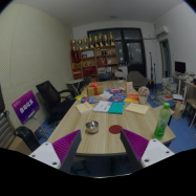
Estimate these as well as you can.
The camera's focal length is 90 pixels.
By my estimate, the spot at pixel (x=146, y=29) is 9 feet from the camera.
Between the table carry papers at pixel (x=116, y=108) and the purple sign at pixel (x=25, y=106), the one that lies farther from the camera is the purple sign.
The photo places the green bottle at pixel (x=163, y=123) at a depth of 1 foot.
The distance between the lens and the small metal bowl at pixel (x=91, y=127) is 2 feet.
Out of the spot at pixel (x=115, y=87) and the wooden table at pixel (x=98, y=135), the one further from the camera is the spot at pixel (x=115, y=87).
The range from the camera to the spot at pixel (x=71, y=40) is 10 feet.
